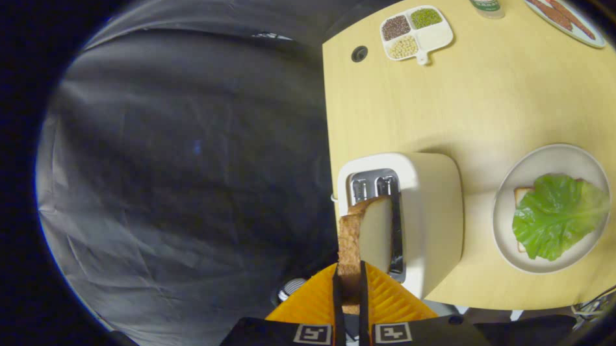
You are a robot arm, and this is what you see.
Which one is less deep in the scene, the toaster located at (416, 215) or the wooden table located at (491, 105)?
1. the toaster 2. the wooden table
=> 1. the toaster
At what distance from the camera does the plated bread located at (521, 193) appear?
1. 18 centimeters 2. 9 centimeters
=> 1. 18 centimeters
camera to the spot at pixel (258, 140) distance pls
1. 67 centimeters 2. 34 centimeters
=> 1. 67 centimeters
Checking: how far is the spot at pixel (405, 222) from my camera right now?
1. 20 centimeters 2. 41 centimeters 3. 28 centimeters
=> 1. 20 centimeters
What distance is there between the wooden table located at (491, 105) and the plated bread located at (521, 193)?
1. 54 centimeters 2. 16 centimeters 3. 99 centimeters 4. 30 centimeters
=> 2. 16 centimeters
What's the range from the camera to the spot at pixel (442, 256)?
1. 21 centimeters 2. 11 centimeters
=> 1. 21 centimeters
